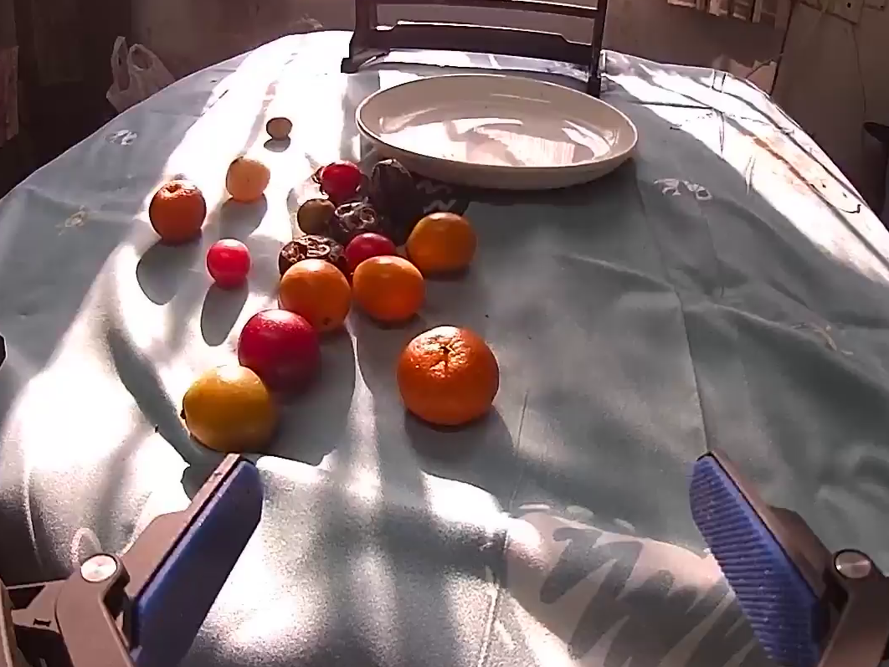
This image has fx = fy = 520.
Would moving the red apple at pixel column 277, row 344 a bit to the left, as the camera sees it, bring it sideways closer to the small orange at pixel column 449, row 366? no
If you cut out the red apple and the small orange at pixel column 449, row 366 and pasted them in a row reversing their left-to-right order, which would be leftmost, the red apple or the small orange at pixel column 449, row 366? the small orange
